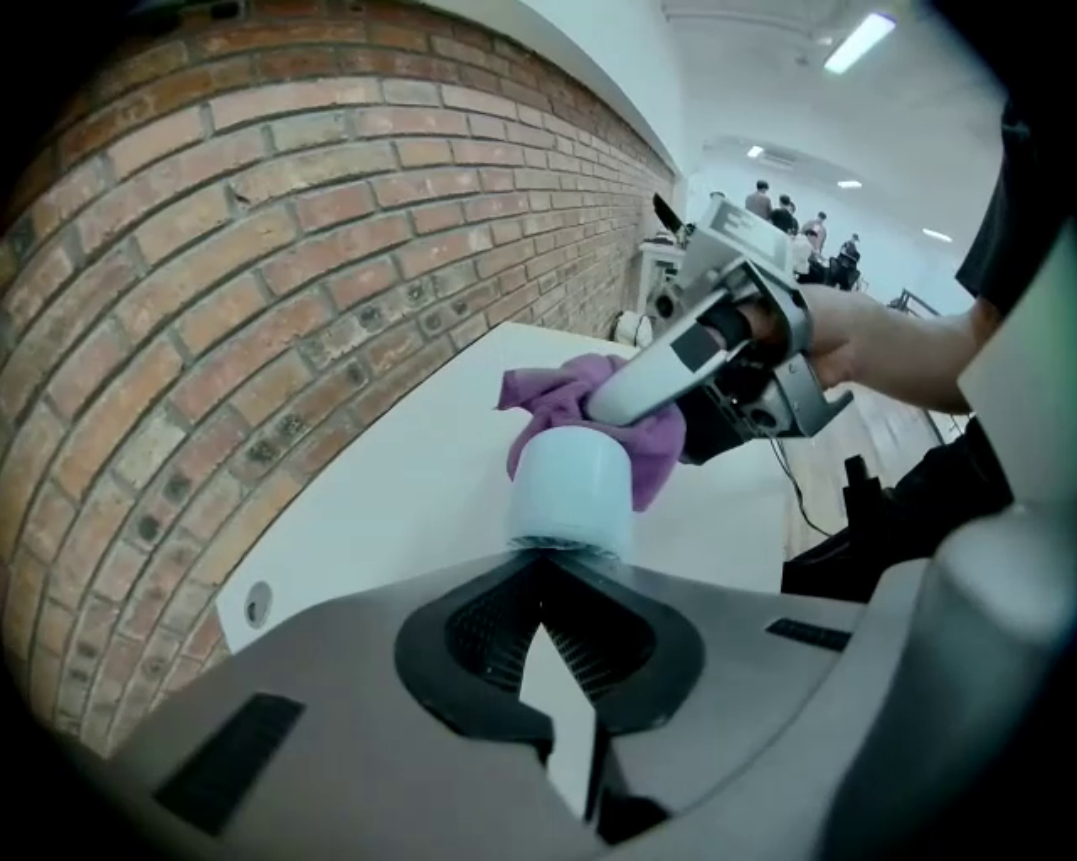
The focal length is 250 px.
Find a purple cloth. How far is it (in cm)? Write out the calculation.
Position in the image: (556, 396)
Opposite edges: (500, 399), (681, 448)
Size in pixels = √((681 - 500)² + (448 - 399)²) = 188 px
Real size ≈ 10.7 cm
Distance from the camera = focal length · real size / size in pixels = 250 · 10.7 / 188 = 14.2 cm
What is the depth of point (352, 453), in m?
0.359
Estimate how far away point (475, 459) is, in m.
0.352
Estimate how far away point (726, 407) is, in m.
0.162
